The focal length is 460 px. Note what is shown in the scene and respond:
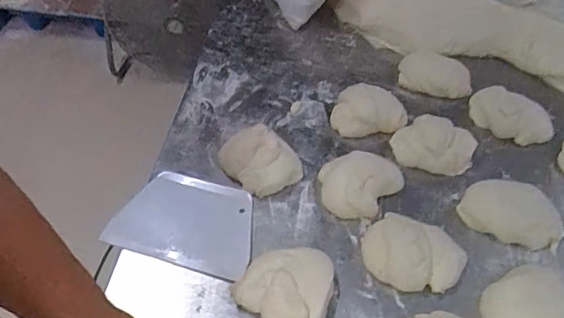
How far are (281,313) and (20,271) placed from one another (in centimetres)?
26.6

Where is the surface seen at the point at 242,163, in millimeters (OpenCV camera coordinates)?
(-55, 7, 637)

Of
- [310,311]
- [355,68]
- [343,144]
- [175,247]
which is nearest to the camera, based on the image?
[310,311]

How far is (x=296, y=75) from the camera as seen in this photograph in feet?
2.678

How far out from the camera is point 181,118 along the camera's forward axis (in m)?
0.746

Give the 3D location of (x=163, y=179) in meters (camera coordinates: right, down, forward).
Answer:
(-0.170, 0.030, 0.656)

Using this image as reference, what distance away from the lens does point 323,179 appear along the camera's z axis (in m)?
0.652

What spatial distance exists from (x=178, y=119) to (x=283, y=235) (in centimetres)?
27.5

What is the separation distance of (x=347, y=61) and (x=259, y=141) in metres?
0.287

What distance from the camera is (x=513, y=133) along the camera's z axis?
2.360 feet

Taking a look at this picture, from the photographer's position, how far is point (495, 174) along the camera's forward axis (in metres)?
0.679

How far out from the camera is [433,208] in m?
0.630

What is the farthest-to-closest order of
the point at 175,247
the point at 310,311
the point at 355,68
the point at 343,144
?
the point at 355,68 → the point at 343,144 → the point at 175,247 → the point at 310,311

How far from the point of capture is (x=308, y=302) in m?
0.512

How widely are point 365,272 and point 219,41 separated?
54.4cm

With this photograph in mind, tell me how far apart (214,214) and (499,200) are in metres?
0.387

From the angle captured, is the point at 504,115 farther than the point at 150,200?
Yes

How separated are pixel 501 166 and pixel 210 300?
0.461 metres

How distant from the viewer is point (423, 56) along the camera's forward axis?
2.638ft

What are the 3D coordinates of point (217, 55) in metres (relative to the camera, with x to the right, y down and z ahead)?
(-0.119, -0.190, 0.843)

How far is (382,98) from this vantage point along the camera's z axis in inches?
28.31

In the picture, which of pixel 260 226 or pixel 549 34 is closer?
pixel 260 226
